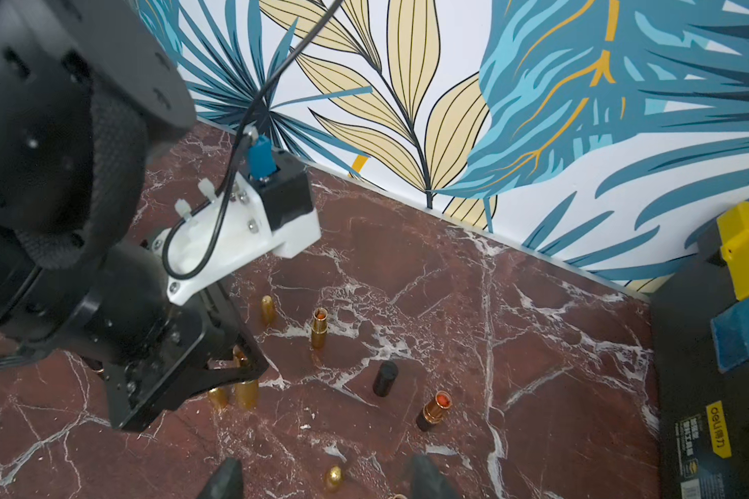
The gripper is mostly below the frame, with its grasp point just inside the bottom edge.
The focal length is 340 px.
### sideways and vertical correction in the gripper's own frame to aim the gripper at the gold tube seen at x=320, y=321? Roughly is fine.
6 mm left and 127 mm down

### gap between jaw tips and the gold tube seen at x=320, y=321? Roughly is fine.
295 mm

